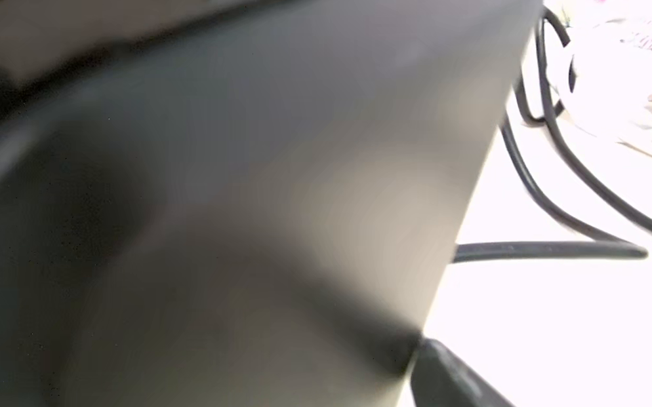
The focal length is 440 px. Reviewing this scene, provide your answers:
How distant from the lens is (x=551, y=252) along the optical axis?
1.031ft

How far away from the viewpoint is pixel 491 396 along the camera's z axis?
3.71 inches

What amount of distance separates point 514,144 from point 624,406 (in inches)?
7.01

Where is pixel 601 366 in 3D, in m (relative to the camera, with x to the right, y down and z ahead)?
(0.120, 0.066, 0.268)

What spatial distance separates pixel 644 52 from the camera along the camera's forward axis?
57.1 centimetres

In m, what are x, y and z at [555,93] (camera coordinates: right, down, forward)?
(0.196, -0.097, 0.462)

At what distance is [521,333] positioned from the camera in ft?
0.889

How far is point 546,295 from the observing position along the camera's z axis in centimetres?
29.2

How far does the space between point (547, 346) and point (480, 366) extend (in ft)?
0.124

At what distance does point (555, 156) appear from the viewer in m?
0.387

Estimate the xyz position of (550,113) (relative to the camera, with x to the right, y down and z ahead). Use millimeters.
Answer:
(177, -74, 429)

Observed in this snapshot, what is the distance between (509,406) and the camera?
3.66 inches

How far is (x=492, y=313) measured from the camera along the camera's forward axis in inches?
10.83

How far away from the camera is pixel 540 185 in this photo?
0.358 metres
